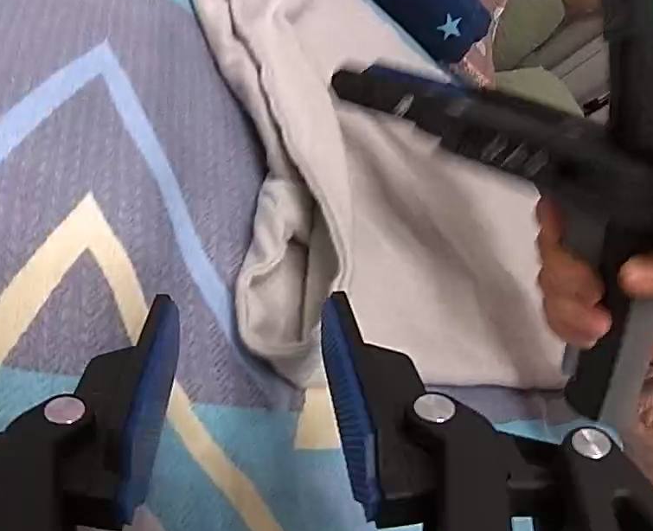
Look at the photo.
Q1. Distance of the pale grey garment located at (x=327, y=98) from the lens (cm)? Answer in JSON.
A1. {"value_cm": 22.1}

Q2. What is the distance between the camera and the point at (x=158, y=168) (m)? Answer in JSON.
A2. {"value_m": 0.159}

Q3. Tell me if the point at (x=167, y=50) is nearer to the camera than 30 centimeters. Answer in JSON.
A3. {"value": true}

